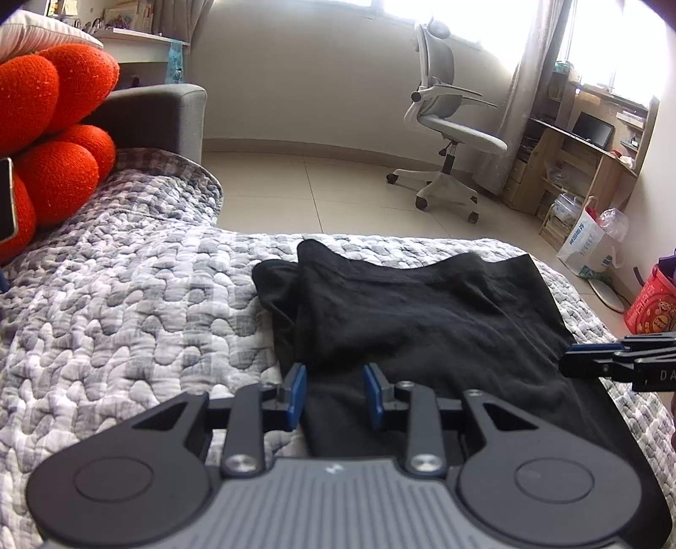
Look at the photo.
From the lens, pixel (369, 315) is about 0.21 meters away.
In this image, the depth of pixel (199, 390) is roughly 0.16 meters.
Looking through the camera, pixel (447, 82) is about 1.41 meters away.
